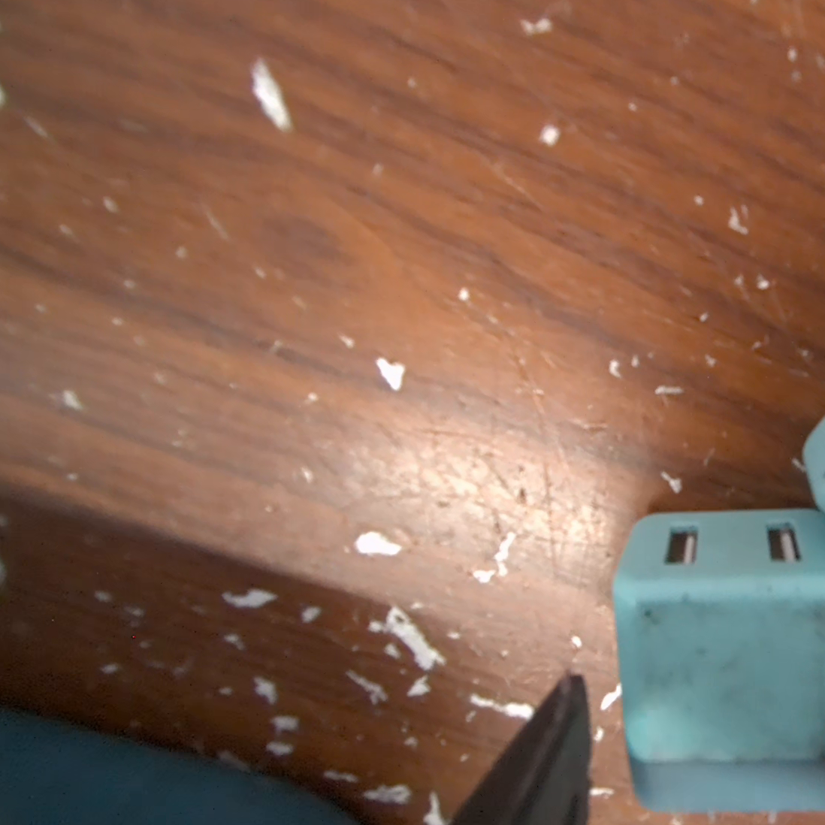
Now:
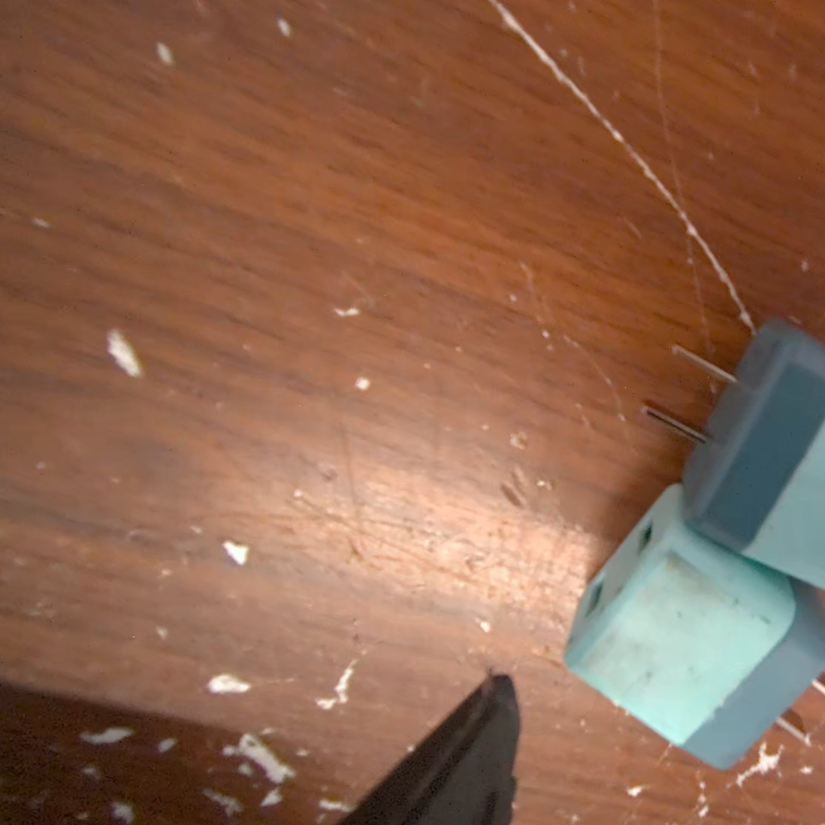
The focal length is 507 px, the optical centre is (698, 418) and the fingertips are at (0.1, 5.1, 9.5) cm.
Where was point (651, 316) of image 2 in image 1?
out of view
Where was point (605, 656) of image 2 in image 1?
out of view
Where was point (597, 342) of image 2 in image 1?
out of view
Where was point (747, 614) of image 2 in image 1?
out of view
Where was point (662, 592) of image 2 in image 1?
out of view
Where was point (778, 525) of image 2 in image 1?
out of view
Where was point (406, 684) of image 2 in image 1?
[574, 558]
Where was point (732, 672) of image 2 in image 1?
out of view
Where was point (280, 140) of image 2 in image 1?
out of view
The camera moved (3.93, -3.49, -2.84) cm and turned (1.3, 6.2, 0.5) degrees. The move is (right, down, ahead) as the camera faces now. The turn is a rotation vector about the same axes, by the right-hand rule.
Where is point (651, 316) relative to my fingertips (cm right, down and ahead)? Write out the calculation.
Same point in image 1: out of view, so can't triangulate
Depth by eye ≈ 11.3 cm
Right of the camera ≈ -1.1 cm
Down from the camera ≈ -2.1 cm
Offset = (right, down, depth) - fingertips = (-1.1, -2.1, 11.3) - (0.1, 5.1, 9.5) = (-1.2, -7.2, 1.8) cm
Between the fingers? no
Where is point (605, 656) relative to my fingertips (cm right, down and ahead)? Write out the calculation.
Same point in image 1: out of view, so can't triangulate
Depth by eye ≈ 10.4 cm
Right of the camera ≈ -1.9 cm
Down from the camera ≈ 4.6 cm
Offset = (right, down, depth) - fingertips = (-1.9, 4.6, 10.4) - (0.1, 5.1, 9.5) = (-2.0, -0.5, 0.9) cm
Between the fingers? maybe
